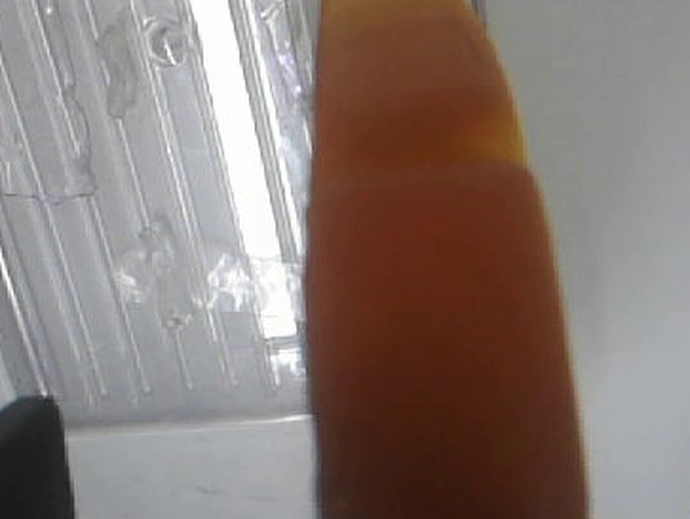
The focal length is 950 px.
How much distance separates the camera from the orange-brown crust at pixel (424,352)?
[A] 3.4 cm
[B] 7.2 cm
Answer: [B] 7.2 cm
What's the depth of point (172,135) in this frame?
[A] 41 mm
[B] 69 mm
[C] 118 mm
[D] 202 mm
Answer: [D] 202 mm
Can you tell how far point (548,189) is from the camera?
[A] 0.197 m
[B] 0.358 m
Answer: [A] 0.197 m
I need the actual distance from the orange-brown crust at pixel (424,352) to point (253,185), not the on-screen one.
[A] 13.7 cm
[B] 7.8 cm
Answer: [A] 13.7 cm
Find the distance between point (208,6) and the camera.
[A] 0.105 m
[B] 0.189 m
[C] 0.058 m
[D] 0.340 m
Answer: [B] 0.189 m
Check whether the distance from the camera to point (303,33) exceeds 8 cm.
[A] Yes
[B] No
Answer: [A] Yes
